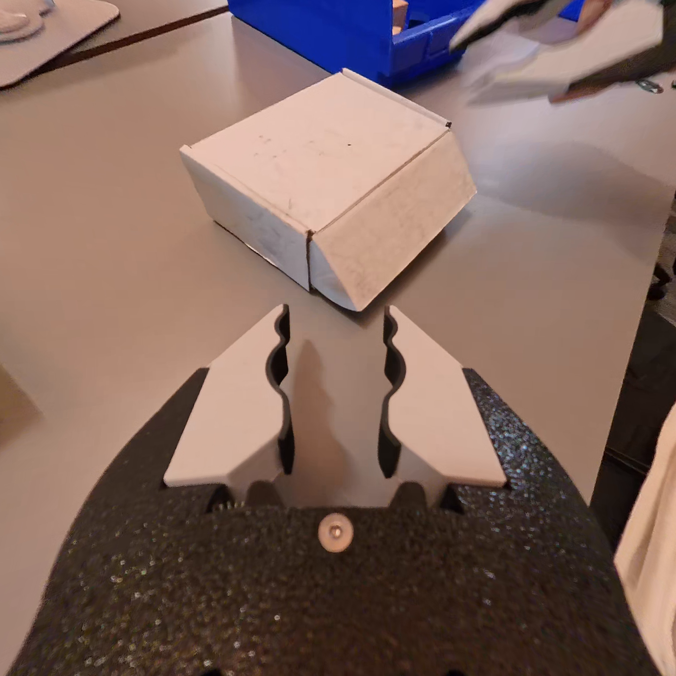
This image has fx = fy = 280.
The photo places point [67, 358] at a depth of 166 millimetres.
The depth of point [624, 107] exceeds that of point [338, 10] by 72 millimetres.
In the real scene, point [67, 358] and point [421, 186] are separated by 245 millimetres, point to point.
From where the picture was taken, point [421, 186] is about 192 millimetres away.
